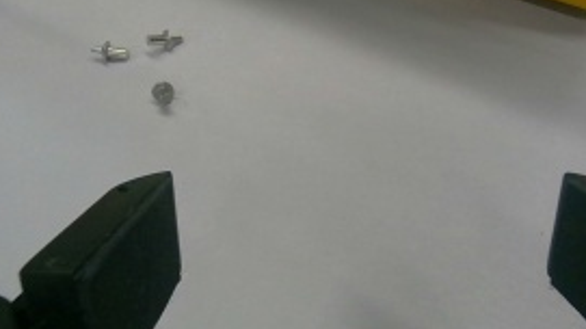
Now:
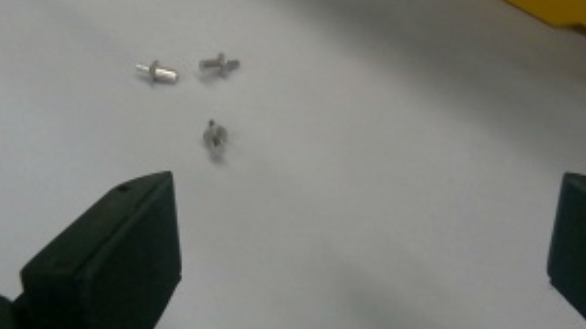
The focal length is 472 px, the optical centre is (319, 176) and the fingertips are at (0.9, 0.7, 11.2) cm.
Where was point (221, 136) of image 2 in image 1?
[169, 92]
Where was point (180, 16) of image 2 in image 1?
[128, 10]
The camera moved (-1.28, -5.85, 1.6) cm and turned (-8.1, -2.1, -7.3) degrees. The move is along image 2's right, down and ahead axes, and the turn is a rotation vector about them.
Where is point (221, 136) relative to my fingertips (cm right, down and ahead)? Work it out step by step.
In image 1: (169, 92)
Lens distortion: small
Without the rotation = (169, 92) rotated by (8.1, 2.1, 7.3) degrees = (199, 4)
Shift in y = 4 − 136 = -132 px
Pixels from centre = 4 − 176 = -172 px
Depth = (focal length × move down − pixels from centre × move ahead) ÷ shift = (472 × (-5.85) − (-172) × 1.6) ÷ (-132) = (-2761.2 − (-275.2)) ÷ (-132) = -2486 ÷ (-132) = 18.8 cm
Right of the camera = (x − centre x) × depth ÷ focal length = (221 − 319) × 18.8 ÷ 472 = -3.9 cm
Down from the camera = (y − centre y) × depth ÷ focal length = (136 − 176) × 18.8 ÷ 472 = -1.6 cm
Offset = (right, down, depth) − fingertips = (-3.9, -1.6, 18.8) − (0.9, 0.7, 11.2) = (-4.8, -2.3, 7.6) cm
Is that point where the fingertips would close? no
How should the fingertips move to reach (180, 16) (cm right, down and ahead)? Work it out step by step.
In image 1: (128, 10)
Lens distortion: small
Without the rotation = (128, 10) rotated by (8.1, 2.1, 7.3) degrees = (164, -90)
Shift in y = -90 − 16 = -106 px
Pixels from centre = -90 − 176 = -266 px
Depth = (focal length × move down − pixels from centre × move ahead) ÷ shift = (472 × (-5.85) − (-266) × 1.6) ÷ (-106) = (-2761.2 − (-425.6)) ÷ (-106) = -2335.6 ÷ (-106) = 22.0 cm
Right of the camera = (x − centre x) × depth ÷ focal length = (180 − 319) × 22.0 ÷ 472 = -6.5 cm
Down from the camera = (y − centre y) × depth ÷ focal length = (16 − 176) × 22.0 ÷ 472 = -7.5 cm
Offset = (right, down, depth) − fingertips = (-6.5, -7.5, 22.0) − (0.9, 0.7, 11.2) = (-7.4, -8.2, 10.8) cm
Is that point where the fingertips would close? no
